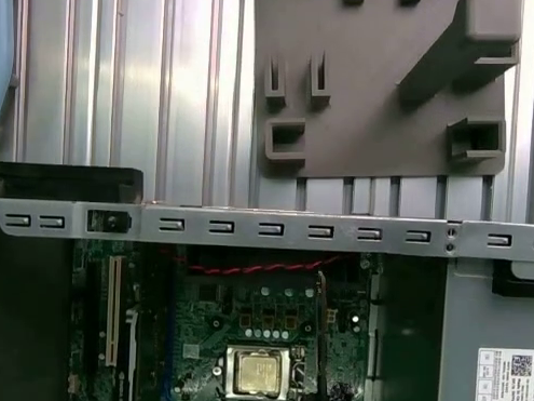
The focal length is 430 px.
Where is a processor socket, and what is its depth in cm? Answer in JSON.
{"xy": [257, 371], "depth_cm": 34.5}
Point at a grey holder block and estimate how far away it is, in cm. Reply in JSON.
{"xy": [475, 138], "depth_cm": 33.8}
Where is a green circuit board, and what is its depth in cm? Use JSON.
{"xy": [200, 352], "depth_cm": 35.0}
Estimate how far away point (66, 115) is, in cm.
35.3
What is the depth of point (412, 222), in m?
0.191
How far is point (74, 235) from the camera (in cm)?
18.9
